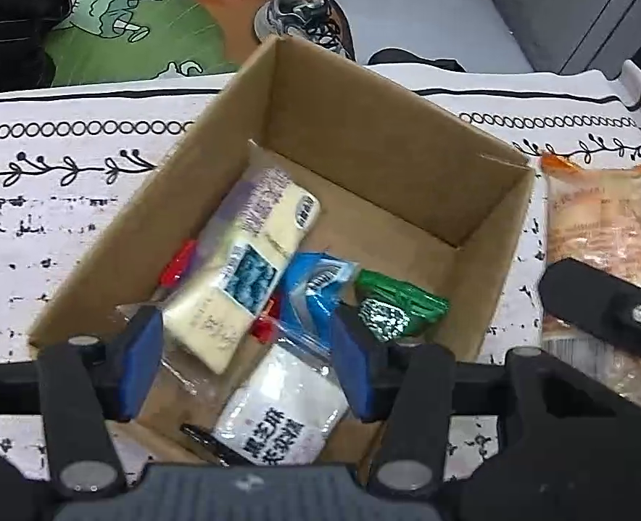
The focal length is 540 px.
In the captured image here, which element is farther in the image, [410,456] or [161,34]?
[161,34]

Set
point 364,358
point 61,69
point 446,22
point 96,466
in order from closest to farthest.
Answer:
1. point 96,466
2. point 364,358
3. point 61,69
4. point 446,22

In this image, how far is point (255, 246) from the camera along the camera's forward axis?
27.3 cm

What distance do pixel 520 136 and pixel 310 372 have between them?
262 mm

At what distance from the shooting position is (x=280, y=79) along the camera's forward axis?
0.292 metres

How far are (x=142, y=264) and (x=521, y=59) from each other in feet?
4.152

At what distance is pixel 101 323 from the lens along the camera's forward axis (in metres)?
0.232

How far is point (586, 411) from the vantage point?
0.083 m

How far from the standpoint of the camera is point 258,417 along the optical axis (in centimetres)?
24.7

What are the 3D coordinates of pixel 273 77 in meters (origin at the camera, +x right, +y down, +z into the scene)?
(-0.026, -0.103, 0.291)

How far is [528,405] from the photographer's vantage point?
81 millimetres

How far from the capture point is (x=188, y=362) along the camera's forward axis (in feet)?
0.838

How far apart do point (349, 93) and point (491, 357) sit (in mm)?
179

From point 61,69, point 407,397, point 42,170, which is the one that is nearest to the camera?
point 407,397

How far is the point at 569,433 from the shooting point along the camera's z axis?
70mm

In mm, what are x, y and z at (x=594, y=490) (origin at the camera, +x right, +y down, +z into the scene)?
(36, 30, 58)

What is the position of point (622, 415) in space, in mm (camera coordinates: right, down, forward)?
(48, 26, 74)

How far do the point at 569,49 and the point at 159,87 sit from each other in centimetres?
110.5

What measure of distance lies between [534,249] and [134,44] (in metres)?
0.884

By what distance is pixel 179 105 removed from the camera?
0.351 metres

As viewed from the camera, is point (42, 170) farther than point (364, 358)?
Yes

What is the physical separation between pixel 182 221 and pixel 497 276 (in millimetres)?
158

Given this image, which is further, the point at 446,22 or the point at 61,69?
the point at 446,22
